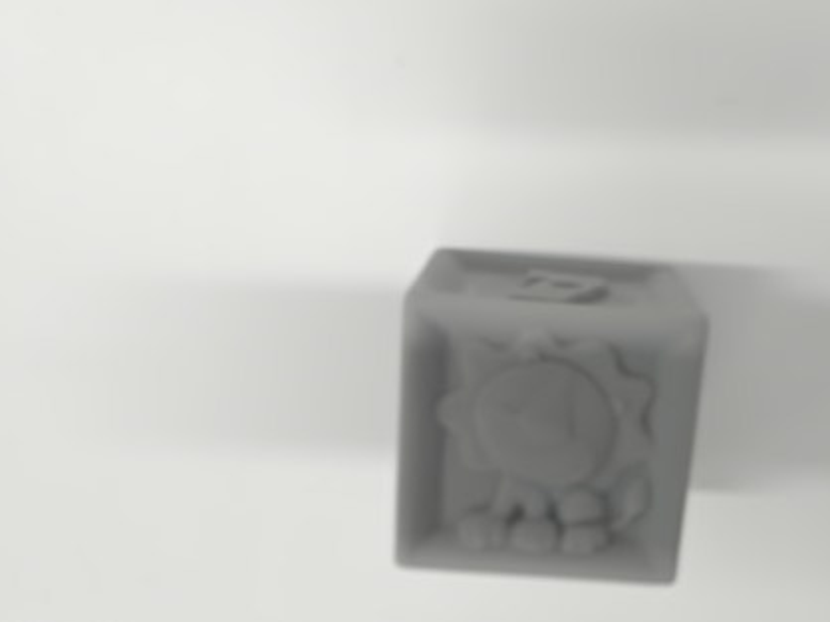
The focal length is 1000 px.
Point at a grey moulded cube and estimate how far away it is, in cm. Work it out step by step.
Pixel: (553, 368)
Endpoints: (401, 405), (693, 426)
Span in pixels = √((693 - 401)² + (426 - 405)²) = 293 px
True span ≈ 5.3 cm
Depth = focal length × true span / span in pixels = 1000 × 5.3 / 293 = 18.1 cm
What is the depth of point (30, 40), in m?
0.215
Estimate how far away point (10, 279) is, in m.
0.230
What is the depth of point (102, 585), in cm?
25.3
